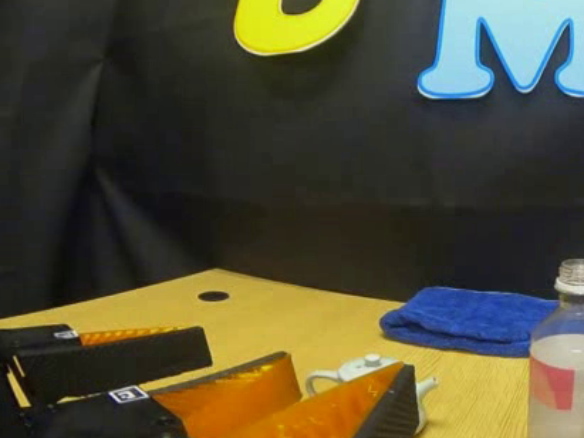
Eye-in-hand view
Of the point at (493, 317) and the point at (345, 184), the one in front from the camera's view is the point at (493, 317).
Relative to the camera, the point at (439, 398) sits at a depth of 15 inches.
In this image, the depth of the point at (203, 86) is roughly 33 inches.
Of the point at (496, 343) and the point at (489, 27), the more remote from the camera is the point at (489, 27).
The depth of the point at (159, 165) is 35 inches.
